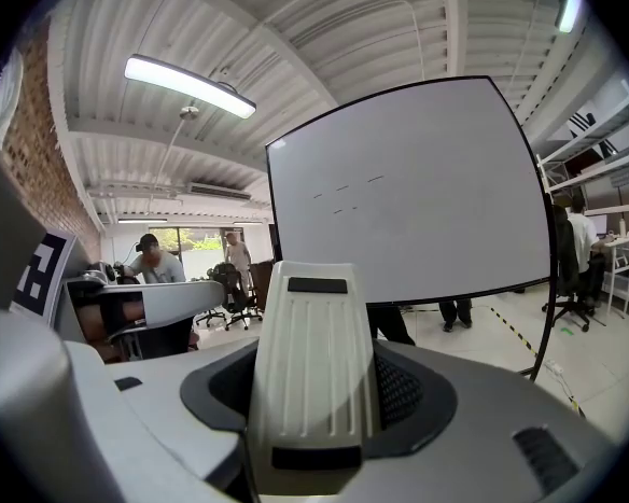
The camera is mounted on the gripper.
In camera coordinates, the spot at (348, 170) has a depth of 0.62 m.
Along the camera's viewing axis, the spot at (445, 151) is 0.44 m out.
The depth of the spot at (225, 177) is 2.89 m.
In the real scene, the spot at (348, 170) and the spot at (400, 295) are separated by 0.53 m, point to point.
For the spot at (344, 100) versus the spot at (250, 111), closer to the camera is the spot at (250, 111).
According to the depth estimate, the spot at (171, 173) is 2.19 m from the camera.
